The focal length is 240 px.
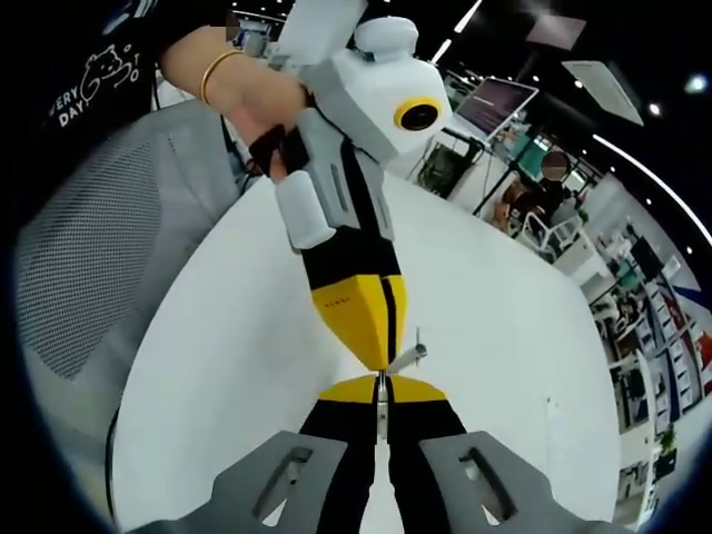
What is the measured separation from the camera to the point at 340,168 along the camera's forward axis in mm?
107

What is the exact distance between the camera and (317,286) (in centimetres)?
10.1

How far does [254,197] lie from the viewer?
0.319 metres

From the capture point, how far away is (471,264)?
0.431 meters

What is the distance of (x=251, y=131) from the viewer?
0.371 ft

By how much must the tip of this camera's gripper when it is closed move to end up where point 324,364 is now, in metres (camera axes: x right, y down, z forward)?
(-0.050, 0.029, 0.091)

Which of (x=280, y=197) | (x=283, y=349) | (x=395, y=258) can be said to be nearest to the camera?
(x=280, y=197)

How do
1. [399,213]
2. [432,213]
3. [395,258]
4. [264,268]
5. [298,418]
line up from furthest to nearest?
[432,213], [399,213], [264,268], [298,418], [395,258]

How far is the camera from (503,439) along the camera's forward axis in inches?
8.65

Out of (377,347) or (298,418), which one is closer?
(377,347)

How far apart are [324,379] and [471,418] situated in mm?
185

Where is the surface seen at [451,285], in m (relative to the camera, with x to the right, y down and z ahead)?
(0.130, 0.021, 0.367)

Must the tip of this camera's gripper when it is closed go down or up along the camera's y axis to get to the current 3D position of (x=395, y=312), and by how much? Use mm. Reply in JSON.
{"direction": "up", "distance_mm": 41}

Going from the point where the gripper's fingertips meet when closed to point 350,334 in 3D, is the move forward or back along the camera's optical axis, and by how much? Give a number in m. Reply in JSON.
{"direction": "back", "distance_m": 0.024}

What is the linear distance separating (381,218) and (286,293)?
157 mm

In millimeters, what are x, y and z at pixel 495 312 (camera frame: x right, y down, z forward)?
(220, 71, 371)

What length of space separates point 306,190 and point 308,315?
0.177 meters

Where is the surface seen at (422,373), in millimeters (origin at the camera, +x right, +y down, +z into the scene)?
(59, 116, 249)

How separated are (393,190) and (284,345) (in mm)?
392

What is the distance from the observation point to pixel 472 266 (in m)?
0.426

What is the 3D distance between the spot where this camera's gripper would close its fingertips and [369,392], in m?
0.039

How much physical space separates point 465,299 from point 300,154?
33.8 centimetres

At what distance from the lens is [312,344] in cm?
22.5

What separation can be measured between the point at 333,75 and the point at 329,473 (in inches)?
6.10

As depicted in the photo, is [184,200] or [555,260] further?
[555,260]

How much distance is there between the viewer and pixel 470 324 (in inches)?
12.90

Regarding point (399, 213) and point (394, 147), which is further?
point (399, 213)
